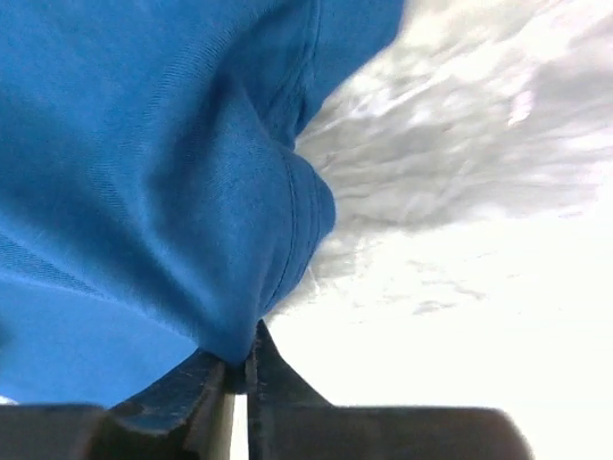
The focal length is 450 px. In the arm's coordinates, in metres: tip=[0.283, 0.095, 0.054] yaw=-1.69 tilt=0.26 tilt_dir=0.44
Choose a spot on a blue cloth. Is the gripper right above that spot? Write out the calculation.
Blue cloth: at (81, 124)
Where the gripper would land: (259, 258)
Gap right in the image ≈ -0.059 m
Gap up in the image ≈ 0.054 m
Image right, in the arm's axes = (cos(yaw), sin(yaw)) = (cos(-1.69), sin(-1.69)) = (-0.119, -0.993)
Image up, in the arm's axes = (-sin(yaw), cos(yaw)) = (0.993, -0.119)
Move = gap right × image right + gap up × image up = -0.059 × (-0.119, -0.993) + 0.054 × (0.993, -0.119) = (0.061, 0.052) m
Goal = tip + move = (0.283, 0.095) + (0.061, 0.052) = (0.344, 0.147) m
Distance to move = √(0.061² + 0.052²) = 0.080 m
Lined up (within 0.02 m)? 0.080 ≥ 0.02, so no
